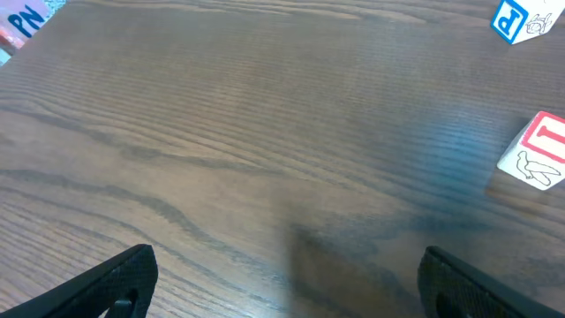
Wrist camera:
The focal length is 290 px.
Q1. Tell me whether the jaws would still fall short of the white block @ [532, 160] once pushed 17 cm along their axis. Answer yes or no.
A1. no

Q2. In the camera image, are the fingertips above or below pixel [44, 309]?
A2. The fingertips appear above pixel [44, 309] in the camera image.

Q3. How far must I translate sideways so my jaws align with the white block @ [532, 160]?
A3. Centering the tool tip on the white block @ [532, 160] calls for a sideways translation of 14.6 cm right.

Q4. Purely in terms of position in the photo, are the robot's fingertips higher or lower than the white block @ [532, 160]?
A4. In the photo, the robot's fingertips appear lower than the white block @ [532, 160].

